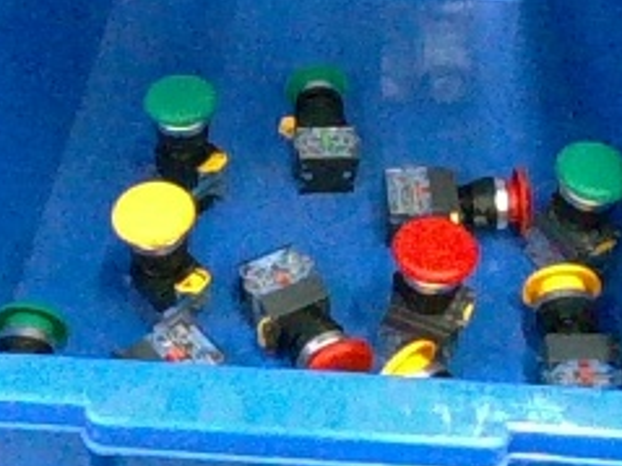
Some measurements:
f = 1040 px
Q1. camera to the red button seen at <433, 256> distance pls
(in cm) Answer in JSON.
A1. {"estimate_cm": 48.8}

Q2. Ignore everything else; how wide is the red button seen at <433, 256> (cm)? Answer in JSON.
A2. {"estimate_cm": 3.9}

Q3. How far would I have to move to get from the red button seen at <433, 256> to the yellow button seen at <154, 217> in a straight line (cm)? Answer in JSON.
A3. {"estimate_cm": 13.8}

